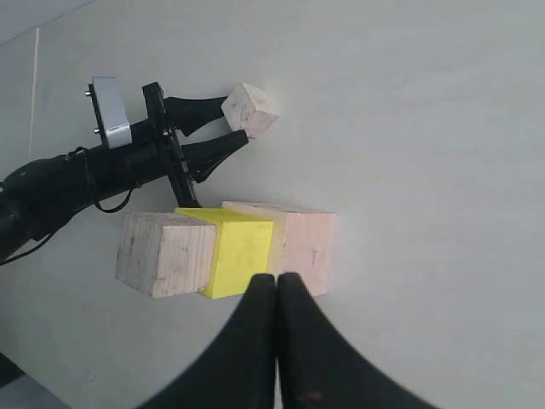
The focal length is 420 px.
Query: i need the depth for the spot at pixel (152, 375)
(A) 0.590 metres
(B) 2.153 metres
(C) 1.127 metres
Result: (A)
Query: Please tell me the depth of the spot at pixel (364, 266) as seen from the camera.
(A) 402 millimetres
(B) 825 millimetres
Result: (A)
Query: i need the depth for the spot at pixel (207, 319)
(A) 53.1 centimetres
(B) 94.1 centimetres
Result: (A)
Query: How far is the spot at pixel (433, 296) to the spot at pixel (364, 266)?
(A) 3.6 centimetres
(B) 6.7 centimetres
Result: (B)
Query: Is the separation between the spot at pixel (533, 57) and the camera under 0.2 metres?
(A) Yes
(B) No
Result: (B)
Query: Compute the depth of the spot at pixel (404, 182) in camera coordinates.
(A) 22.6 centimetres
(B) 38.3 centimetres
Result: (B)
